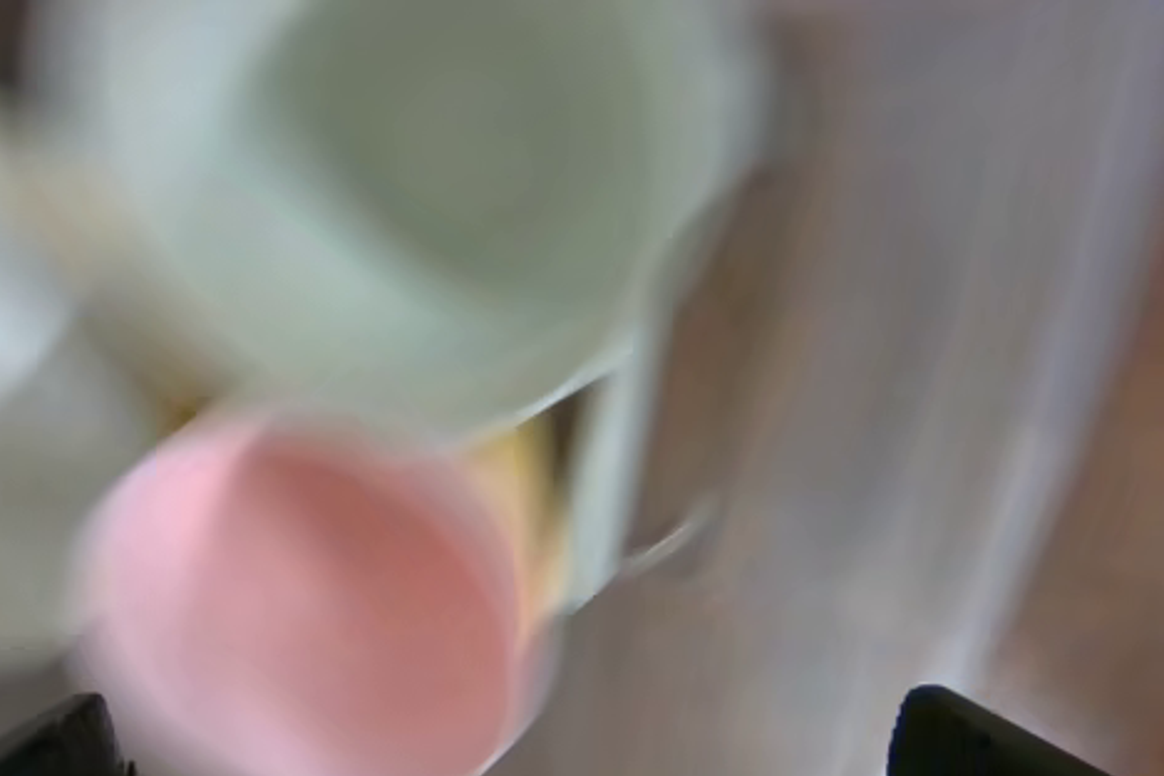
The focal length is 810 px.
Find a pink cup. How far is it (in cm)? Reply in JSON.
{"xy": [306, 660], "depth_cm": 13.8}
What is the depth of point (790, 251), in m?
0.202
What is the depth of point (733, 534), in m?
0.236
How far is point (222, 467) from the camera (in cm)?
12.4
